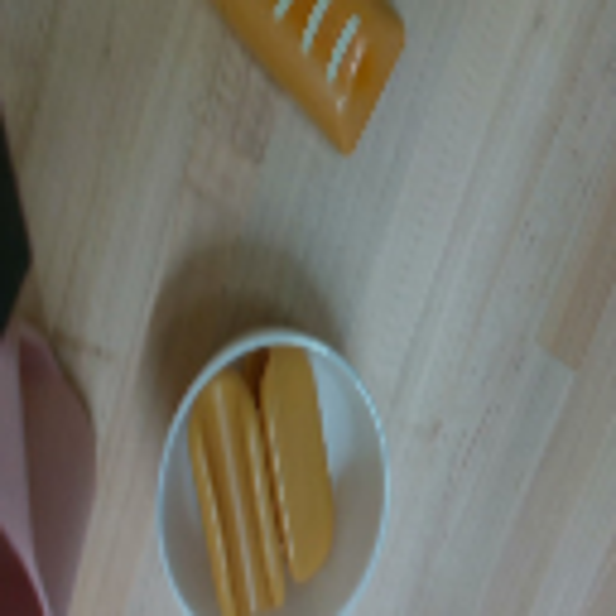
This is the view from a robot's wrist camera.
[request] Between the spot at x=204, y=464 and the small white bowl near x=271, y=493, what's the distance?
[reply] About 3.6 centimetres.
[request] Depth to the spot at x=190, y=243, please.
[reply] About 28.6 centimetres.
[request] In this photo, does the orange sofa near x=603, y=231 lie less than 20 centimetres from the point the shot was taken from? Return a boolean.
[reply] I can't answer that: there isn't an orange sofa in the photo.
